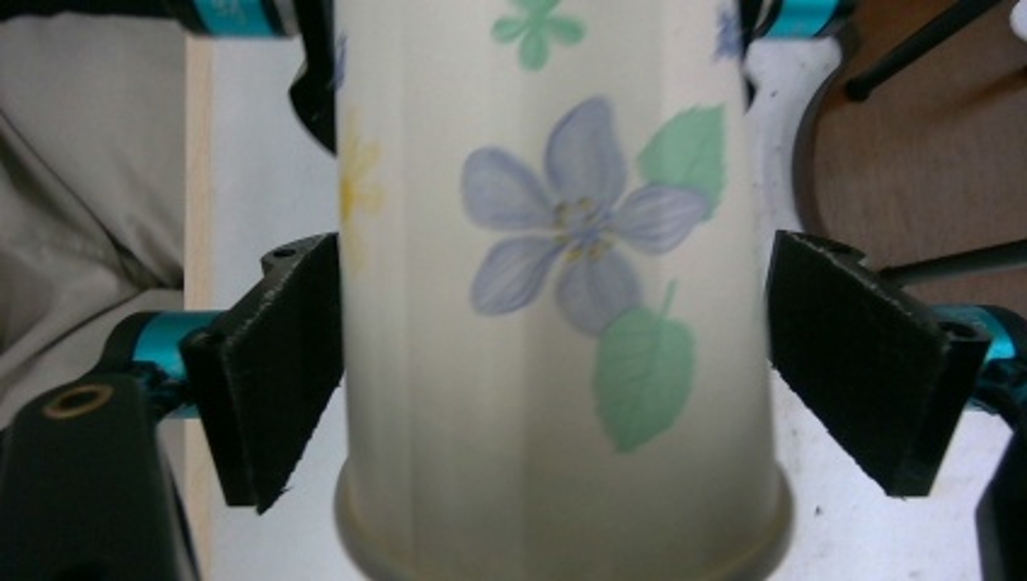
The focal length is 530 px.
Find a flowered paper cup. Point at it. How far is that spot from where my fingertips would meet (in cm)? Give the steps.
Where the fingertips would meet: pixel (554, 320), depth ≈ 11.2 cm
Flowered paper cup: pixel (558, 398), depth ≈ 5.0 cm
Ahead = object depth − fingertip depth = 5.0 − 11.2 = -6.2 cm
Right of the fingertips ≈ -0.5 cm
Down from the fingertips ≈ 0.4 cm
Straight-line distance = √(ahead² + right² + down²) = √((-6.2)² + (-0.5)² + 0.4²) = 6.2 cm
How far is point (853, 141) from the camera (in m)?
0.173
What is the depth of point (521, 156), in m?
0.048
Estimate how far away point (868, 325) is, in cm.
7.0
